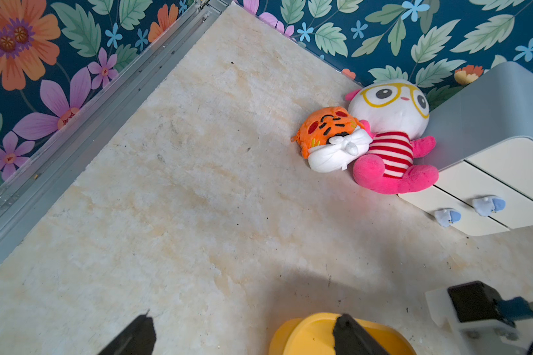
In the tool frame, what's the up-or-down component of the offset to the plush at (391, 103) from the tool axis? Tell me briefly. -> Move 5.5 centimeters up.
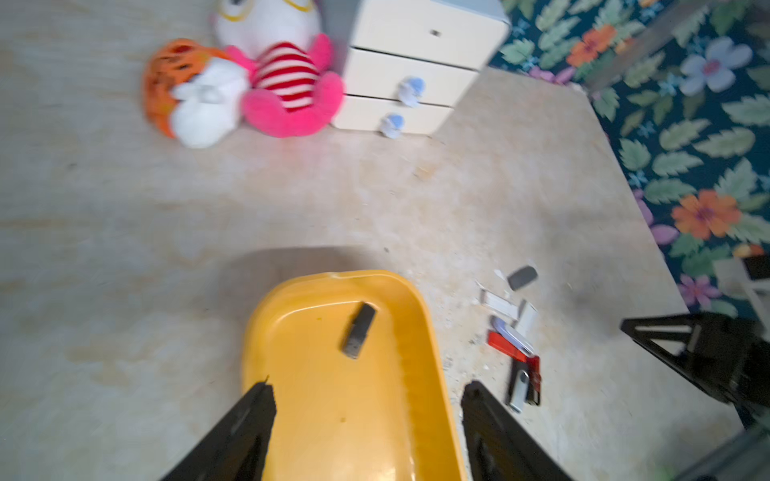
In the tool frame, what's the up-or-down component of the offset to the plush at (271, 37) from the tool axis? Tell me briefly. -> Move 14.3 centimeters up.
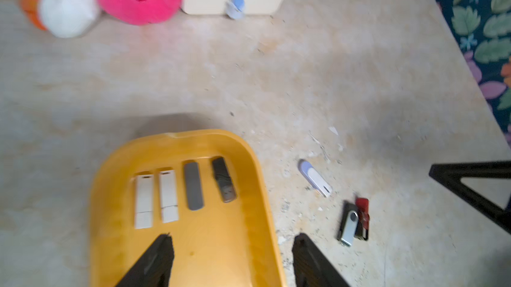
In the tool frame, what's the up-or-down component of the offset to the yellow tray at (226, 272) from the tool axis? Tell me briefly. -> Move 16.6 centimeters down.
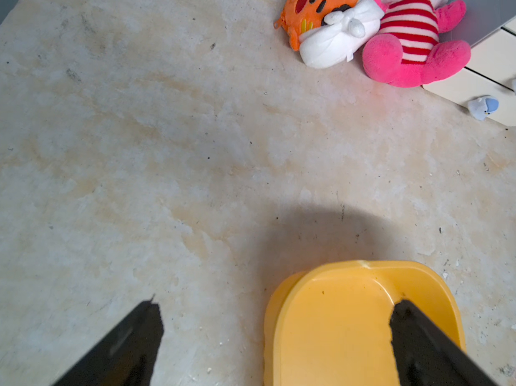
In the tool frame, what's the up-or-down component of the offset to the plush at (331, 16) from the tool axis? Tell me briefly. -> Move 7.8 centimeters up.
